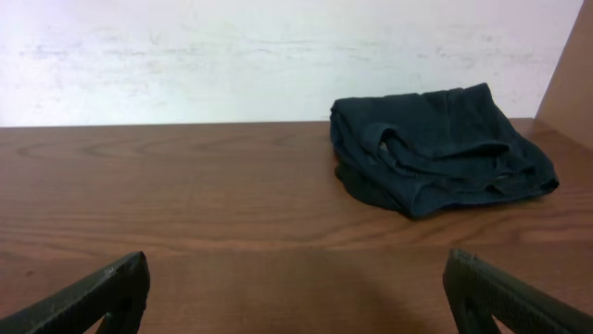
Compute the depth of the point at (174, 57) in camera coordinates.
545mm.

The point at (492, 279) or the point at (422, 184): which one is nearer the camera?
The point at (492, 279).

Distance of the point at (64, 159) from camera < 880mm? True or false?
True.

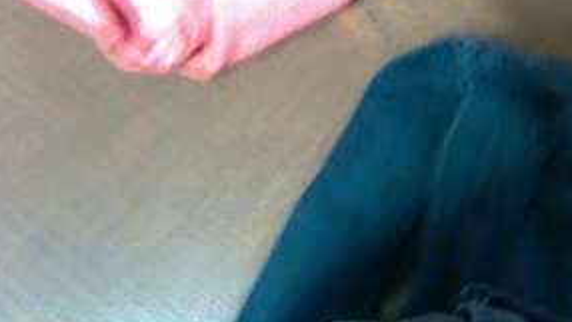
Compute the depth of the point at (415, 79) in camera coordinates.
244mm.

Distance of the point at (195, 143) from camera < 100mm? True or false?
False.

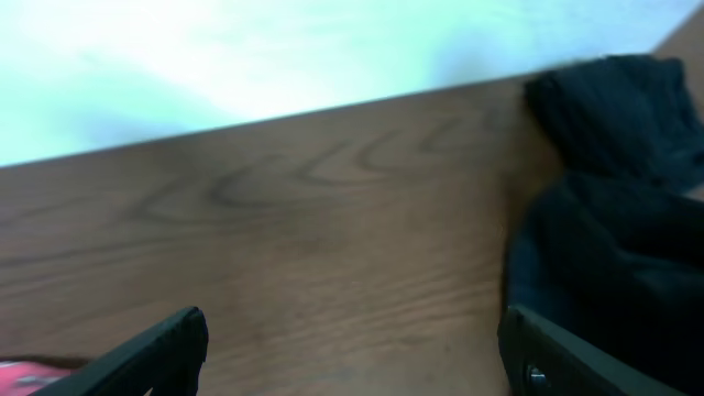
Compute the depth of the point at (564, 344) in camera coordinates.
73mm.

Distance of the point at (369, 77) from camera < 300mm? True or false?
False.

